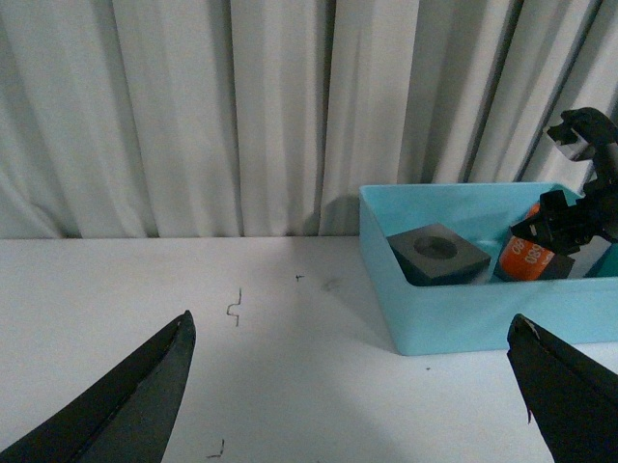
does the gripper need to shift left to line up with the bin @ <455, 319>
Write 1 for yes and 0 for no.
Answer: 0
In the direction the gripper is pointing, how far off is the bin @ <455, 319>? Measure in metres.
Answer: 0.21 m along the approach axis.
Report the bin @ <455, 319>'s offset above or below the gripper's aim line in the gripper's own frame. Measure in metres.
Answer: Shift 0.19 m down.
